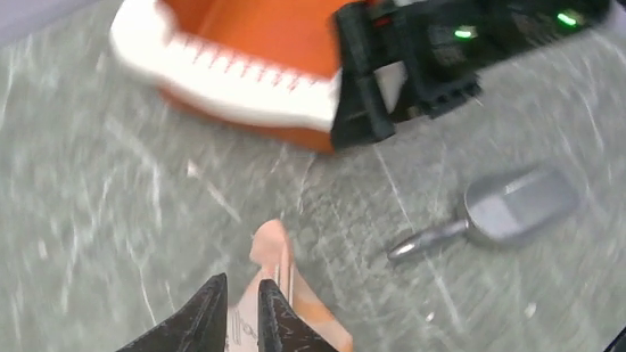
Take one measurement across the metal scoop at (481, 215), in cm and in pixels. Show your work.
Real size ~ 6.5 cm
Endpoints: (474, 182), (488, 243)
Size in pixels = sqrt((488 - 474)**2 + (243 - 182)**2) = 63 px
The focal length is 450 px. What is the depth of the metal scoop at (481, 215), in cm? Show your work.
Depth = focal length * real size / size in pixels = 450 * 6.5 / 63 = 46.4 cm
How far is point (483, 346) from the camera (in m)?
0.433
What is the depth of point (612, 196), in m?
0.508
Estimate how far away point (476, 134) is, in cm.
53.4
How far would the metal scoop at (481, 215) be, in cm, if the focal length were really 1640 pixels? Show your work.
Depth = focal length * real size / size in pixels = 1640 * 6.5 / 63 = 169.2 cm
